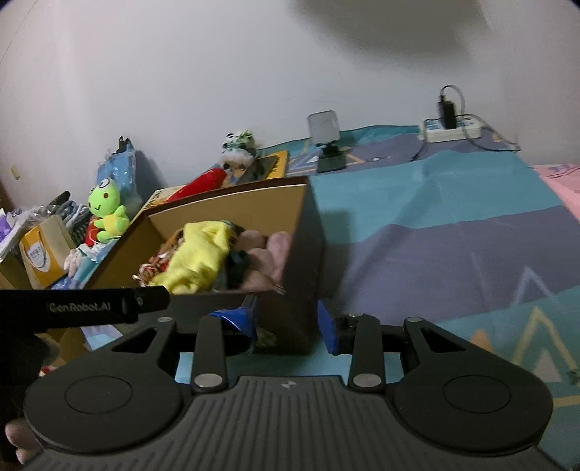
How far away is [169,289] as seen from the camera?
0.238 metres

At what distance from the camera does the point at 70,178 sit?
0.910 m

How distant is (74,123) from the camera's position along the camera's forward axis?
736 mm

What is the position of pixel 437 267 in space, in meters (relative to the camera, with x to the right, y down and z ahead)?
(0.184, 0.039, 0.302)

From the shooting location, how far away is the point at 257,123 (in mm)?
717

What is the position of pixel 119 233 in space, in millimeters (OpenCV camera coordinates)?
(-497, -8, 671)

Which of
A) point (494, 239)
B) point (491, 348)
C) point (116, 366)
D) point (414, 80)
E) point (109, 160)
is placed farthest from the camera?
point (109, 160)

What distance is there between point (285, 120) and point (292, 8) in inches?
12.75

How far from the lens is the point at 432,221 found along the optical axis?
0.369 meters

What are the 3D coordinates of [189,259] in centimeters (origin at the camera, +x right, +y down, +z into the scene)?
(-11.6, 2.7, 29.6)

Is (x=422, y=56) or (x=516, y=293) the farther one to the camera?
(x=422, y=56)

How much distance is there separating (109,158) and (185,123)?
333 mm

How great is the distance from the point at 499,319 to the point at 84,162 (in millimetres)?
1312

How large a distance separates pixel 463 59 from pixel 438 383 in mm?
793

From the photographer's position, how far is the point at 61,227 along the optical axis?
0.635 m

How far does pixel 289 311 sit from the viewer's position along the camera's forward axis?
0.220m

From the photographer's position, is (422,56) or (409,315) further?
(422,56)

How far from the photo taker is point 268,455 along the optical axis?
0.035 m

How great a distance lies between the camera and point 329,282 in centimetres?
33.9

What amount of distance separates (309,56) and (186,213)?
1.629ft

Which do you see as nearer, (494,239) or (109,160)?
(494,239)

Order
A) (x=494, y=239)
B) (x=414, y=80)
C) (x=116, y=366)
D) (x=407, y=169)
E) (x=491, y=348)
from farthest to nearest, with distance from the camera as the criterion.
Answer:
(x=414, y=80), (x=407, y=169), (x=494, y=239), (x=491, y=348), (x=116, y=366)

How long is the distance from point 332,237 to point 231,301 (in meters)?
0.230
